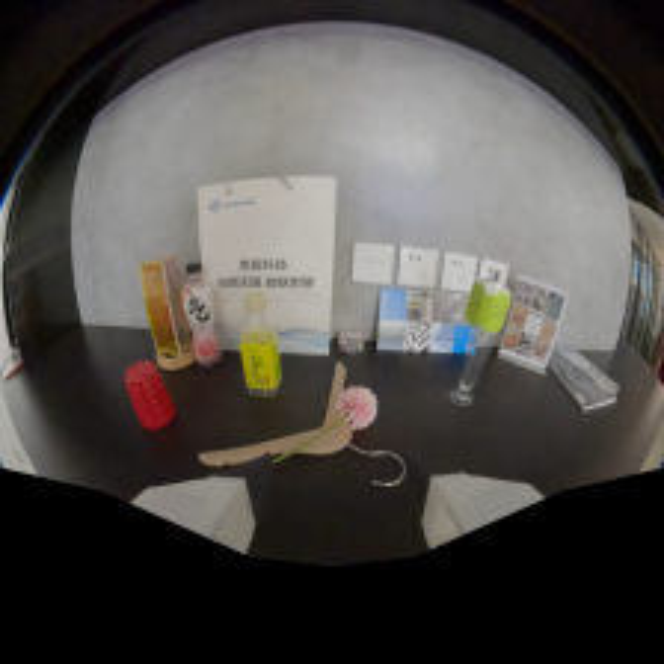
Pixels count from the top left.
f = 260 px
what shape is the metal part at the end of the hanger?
It's a curved, open hook.
Please compute the straight-line distance between the dark table at (520, 431) and the yellow bottle at (259, 348). (in mm) No need to be exact.
452 mm.
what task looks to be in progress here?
Looks like a gripper is facing a table of assorted items, maybe to pick one up, but nothing is being held yet.
Ranking the surface at (401, 333) and the tall amber container at (161, 315) by distance from the camera, which comes out farther?
The surface at (401, 333).
How far off is the white paper bag at (271, 244) from whoever took this picture in mm? No need to be exact.
434 mm.
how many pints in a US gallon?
8 pints
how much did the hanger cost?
Can't tell from the photo.
